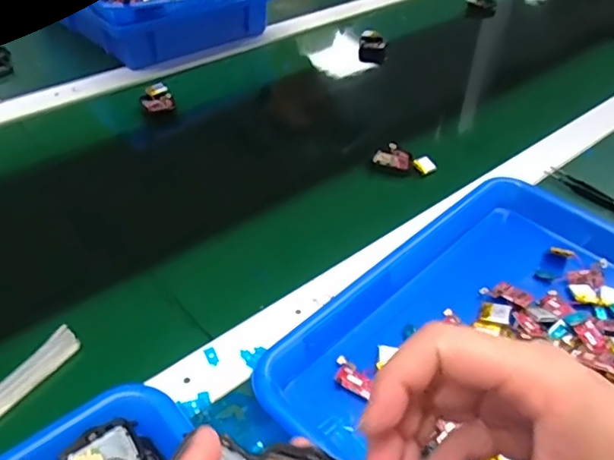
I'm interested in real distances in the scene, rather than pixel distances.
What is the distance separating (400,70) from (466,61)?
16.0 cm

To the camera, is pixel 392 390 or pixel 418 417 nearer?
pixel 392 390

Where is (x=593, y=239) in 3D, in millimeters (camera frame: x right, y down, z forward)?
(249, 8, 479)

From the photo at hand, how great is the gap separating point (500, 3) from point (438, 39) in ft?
0.51

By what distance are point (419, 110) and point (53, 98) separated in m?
0.96

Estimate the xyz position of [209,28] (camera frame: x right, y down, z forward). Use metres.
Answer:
(-0.128, -0.265, 0.725)

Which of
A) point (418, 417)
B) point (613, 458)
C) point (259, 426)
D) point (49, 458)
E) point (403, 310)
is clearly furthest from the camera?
point (403, 310)

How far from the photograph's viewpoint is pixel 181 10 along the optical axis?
692mm

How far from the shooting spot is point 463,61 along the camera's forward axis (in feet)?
4.19

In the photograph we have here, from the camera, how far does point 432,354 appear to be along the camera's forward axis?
0.659ft

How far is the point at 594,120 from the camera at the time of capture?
1211mm

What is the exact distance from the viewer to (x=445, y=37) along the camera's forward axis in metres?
1.26

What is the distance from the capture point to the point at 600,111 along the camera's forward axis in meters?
1.19

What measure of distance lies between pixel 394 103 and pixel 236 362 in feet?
3.73

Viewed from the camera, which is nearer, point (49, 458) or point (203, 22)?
point (49, 458)

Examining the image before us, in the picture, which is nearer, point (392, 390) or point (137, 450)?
point (392, 390)

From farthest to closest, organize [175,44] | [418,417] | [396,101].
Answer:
[396,101]
[175,44]
[418,417]

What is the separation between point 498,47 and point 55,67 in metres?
0.96

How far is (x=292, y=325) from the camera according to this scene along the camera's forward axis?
419 millimetres

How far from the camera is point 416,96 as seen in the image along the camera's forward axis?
138.3 cm

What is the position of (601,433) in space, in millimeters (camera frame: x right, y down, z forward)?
(97, 67, 181)

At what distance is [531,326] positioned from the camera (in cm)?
40.6

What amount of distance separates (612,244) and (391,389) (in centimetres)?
35.7
